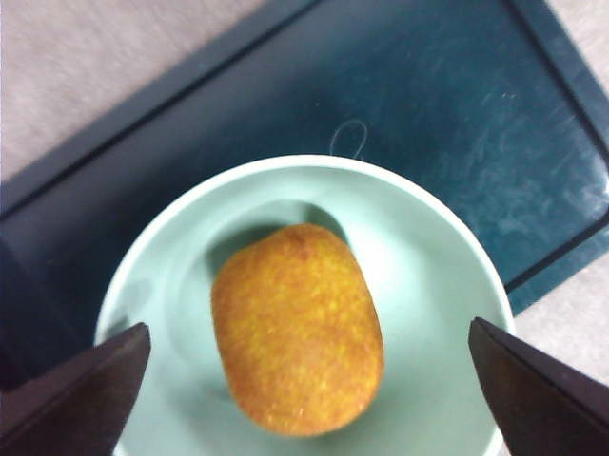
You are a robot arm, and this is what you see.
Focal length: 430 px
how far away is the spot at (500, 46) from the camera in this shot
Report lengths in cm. around 18.2 cm
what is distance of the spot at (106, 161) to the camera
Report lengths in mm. around 180 mm
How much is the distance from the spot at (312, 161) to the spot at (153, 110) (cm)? around 8.6 cm
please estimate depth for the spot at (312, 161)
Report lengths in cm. around 12.8 cm
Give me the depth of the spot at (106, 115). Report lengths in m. around 0.178 m
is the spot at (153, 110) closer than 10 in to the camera yes
